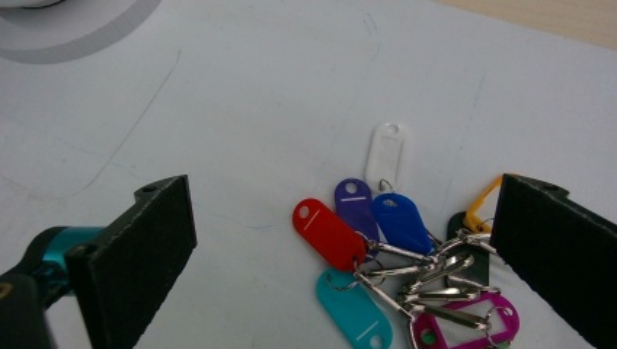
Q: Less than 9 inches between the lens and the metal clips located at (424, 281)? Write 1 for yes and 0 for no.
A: 1
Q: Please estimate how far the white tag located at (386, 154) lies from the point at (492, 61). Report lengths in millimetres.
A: That's roughly 100 millimetres.
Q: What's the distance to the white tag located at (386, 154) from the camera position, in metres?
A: It's about 0.191 metres away.
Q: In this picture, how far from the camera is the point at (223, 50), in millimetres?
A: Roughly 228 millimetres.
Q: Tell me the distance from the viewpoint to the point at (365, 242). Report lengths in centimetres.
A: About 16.4 centimetres from the camera.
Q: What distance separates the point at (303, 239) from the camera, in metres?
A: About 0.177 metres from the camera.
